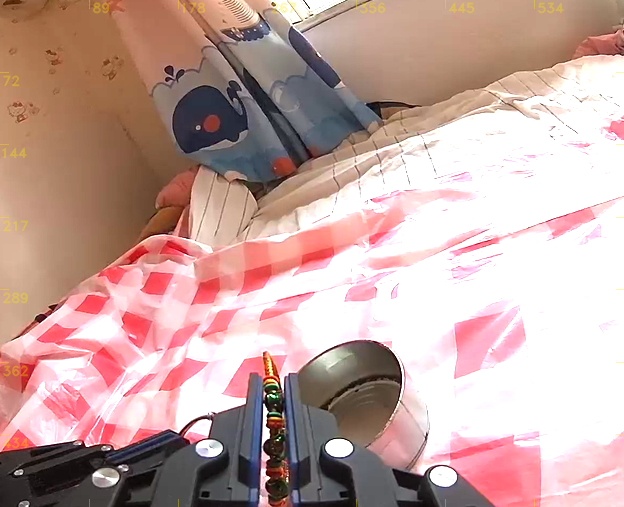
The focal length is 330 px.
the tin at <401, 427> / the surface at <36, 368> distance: 49.4 centimetres
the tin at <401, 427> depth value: 15.9 centimetres
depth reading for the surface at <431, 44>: 78.5 centimetres
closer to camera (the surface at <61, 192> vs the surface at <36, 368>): the surface at <36, 368>
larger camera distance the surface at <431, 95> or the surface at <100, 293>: the surface at <431, 95>
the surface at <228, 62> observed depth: 79.8 centimetres
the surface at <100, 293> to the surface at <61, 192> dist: 61.3 centimetres
